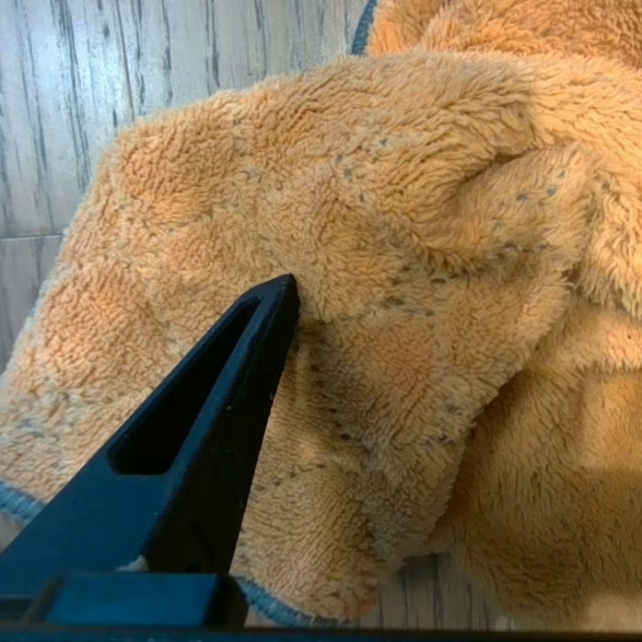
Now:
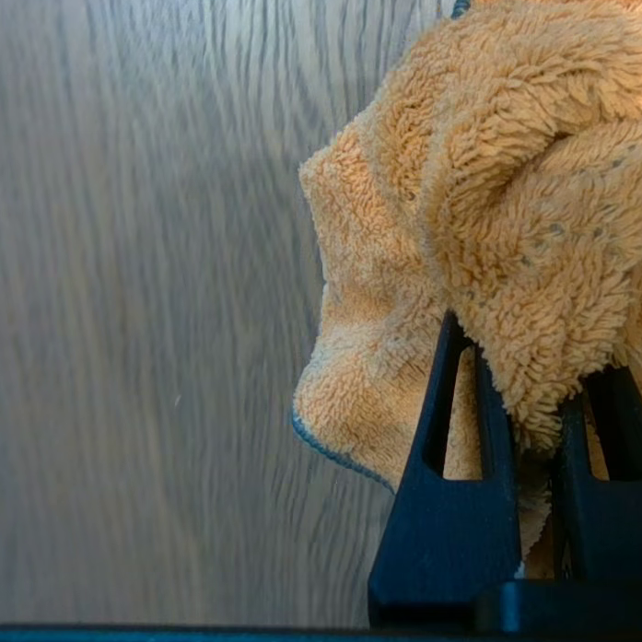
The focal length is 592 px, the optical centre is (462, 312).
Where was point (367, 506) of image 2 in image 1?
out of view
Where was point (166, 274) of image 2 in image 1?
out of view
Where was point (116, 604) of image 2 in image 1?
out of view
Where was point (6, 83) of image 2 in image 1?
out of view
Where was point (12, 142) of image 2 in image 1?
out of view
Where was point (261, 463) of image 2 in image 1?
out of view
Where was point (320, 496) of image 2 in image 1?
out of view
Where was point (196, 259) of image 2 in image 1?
out of view
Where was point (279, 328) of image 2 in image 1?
out of view
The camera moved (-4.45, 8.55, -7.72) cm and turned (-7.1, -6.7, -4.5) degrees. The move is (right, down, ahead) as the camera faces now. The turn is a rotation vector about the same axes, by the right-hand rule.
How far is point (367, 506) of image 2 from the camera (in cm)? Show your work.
Match in image 1: out of view, so can't triangulate
Estimated depth ≈ 28.9 cm
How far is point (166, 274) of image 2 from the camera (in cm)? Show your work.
Match in image 1: out of view, so can't triangulate
Estimated depth ≈ 27.0 cm
